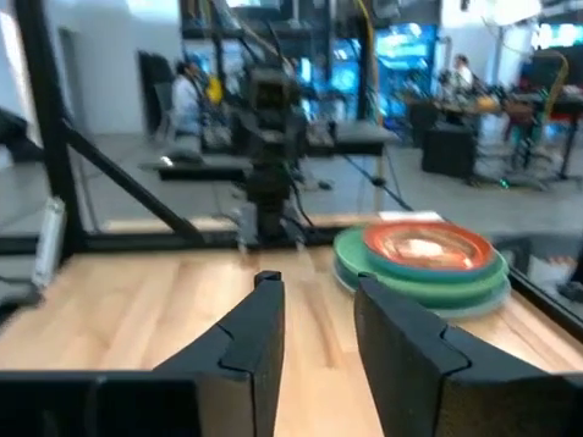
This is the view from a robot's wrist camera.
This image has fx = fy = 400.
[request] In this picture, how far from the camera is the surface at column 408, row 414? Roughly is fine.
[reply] The surface at column 408, row 414 is at a depth of 0.07m.
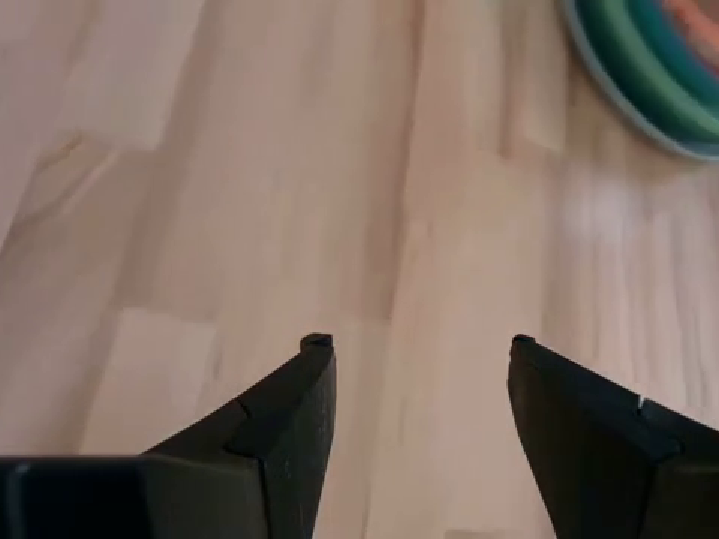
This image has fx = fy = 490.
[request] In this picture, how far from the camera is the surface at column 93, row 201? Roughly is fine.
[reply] The surface at column 93, row 201 is at a depth of 0.23m.
